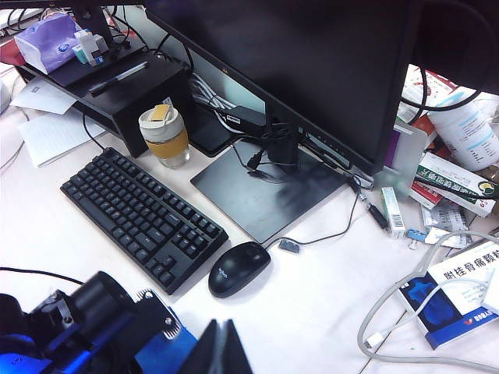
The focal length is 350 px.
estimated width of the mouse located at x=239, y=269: 62 millimeters
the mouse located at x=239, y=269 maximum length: 109 millimeters
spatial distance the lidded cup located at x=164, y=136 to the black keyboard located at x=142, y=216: 160 millimeters
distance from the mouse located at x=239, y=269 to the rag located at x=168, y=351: 152 millimeters
